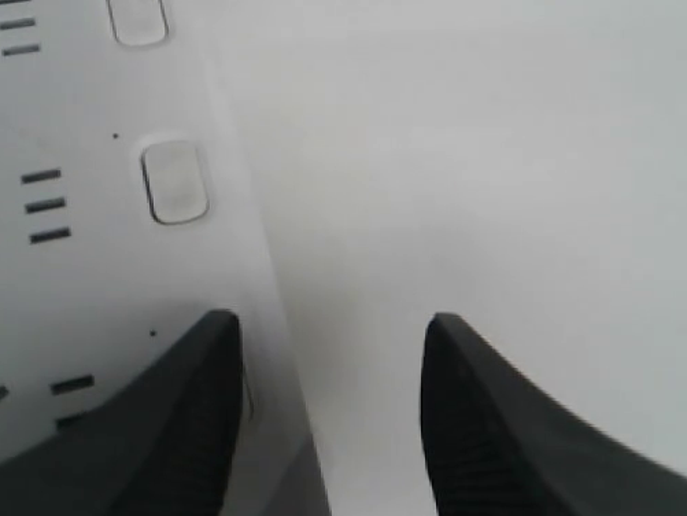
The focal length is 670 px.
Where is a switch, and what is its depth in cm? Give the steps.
Position in the image: (170, 163)
Edge pixels: (167, 142), (183, 222)
Span in the image = sqrt((183 - 167)**2 + (222 - 142)**2) = 82 px
True span ~ 1.8 cm
Depth = focal length * true span / span in the image = 670 * 1.8 / 82 = 14.7 cm
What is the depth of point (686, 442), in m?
0.167
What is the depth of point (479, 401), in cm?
8.7
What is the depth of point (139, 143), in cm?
14.4
